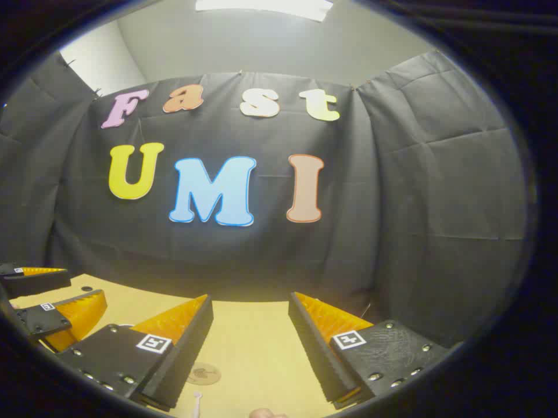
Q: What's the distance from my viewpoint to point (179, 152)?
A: It's roughly 712 millimetres from the lens.
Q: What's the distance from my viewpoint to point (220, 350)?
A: It's roughly 326 millimetres from the lens.
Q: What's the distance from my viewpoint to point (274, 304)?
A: It's roughly 649 millimetres from the lens.
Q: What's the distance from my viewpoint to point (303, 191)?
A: It's roughly 761 millimetres from the lens.
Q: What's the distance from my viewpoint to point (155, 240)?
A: It's roughly 663 millimetres from the lens.
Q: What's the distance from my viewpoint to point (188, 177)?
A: It's roughly 709 millimetres from the lens.
